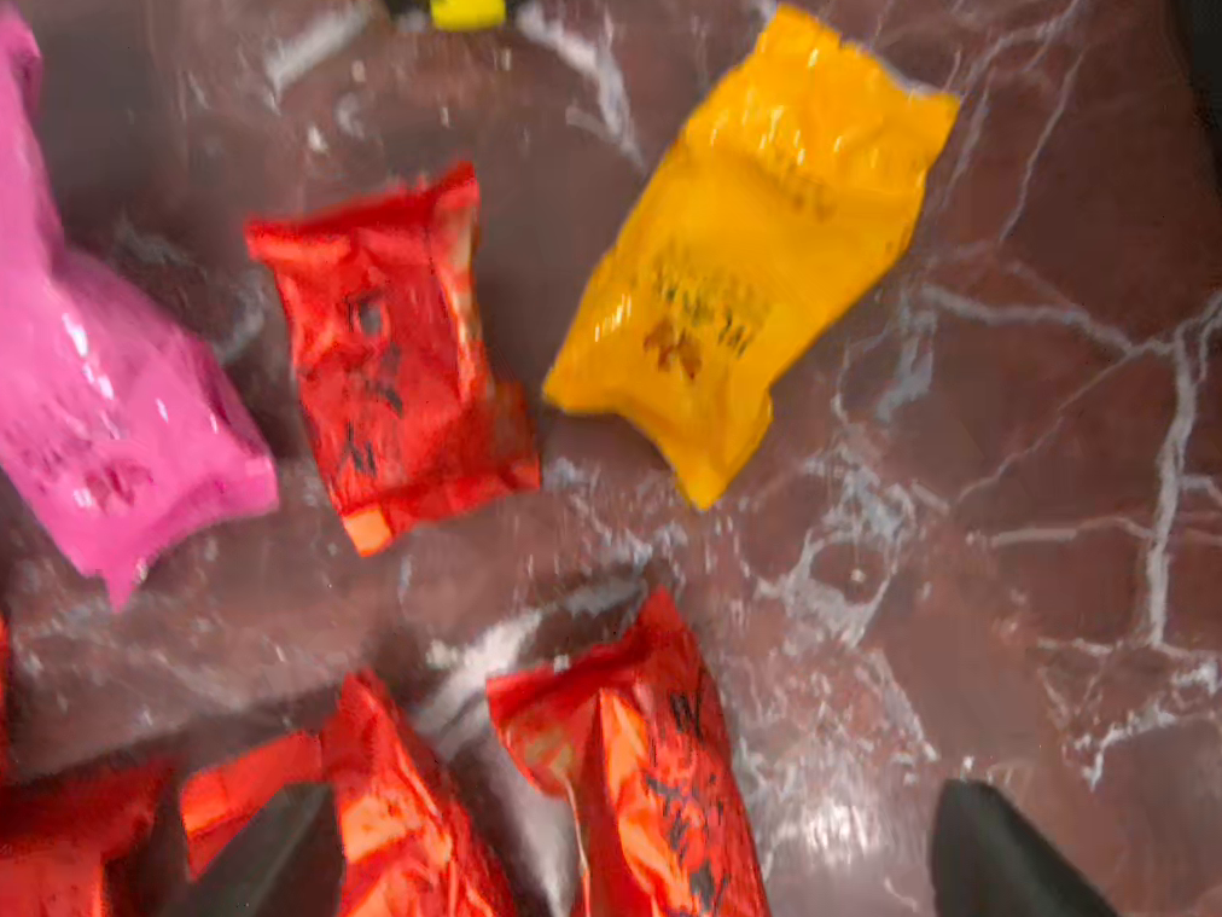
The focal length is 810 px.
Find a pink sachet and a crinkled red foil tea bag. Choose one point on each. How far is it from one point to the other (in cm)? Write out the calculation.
Pink sachet: pixel (91, 393), depth ≈ 18.6 cm
Crinkled red foil tea bag: pixel (413, 418), depth ≈ 19.5 cm
Difference across the image ≈ 7.2 cm
Depth difference = 19.5 - 18.6 = 0.9 cm
Total distance = sqrt(difference across the image^2 + depth difference^2) = sqrt(7.2^2 + 0.9^2) = 7.3 cm
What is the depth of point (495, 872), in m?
0.20
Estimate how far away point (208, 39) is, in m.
0.24
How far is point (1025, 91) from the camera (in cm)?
24.4
